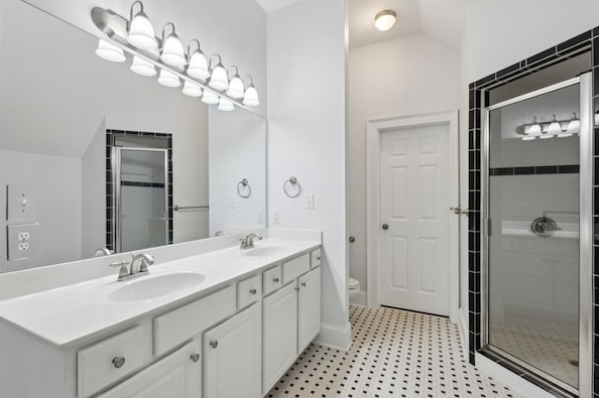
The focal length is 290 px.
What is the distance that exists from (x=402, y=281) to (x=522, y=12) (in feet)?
7.86

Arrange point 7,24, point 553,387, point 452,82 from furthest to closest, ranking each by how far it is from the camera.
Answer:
point 452,82 → point 553,387 → point 7,24

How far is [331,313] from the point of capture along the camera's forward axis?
2.36 m

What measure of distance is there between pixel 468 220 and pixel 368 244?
1.10 metres

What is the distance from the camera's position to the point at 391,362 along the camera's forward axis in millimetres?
2106

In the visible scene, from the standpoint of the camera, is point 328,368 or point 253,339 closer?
point 253,339

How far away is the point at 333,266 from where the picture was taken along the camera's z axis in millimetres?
2335

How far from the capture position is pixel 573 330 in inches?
67.7

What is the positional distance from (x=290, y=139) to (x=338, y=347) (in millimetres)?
1727

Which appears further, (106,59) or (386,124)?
(386,124)

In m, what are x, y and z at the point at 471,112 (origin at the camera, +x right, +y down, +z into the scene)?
(1.25, -0.63, 2.13)

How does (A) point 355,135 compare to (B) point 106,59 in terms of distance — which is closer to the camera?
(B) point 106,59

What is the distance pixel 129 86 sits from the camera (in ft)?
5.03

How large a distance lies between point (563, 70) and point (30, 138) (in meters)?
2.64

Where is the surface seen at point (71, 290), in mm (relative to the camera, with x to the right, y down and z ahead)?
(-920, 369, 1162)

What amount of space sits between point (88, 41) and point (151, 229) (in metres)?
0.96

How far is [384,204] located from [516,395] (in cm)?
179

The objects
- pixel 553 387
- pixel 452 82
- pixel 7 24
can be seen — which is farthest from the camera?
pixel 452 82

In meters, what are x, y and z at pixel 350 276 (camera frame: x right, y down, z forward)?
(0.56, 0.85, 3.22)

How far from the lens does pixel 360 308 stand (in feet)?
10.2

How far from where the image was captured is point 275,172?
8.34ft

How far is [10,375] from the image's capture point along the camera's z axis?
92cm

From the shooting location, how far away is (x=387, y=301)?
10.3 feet
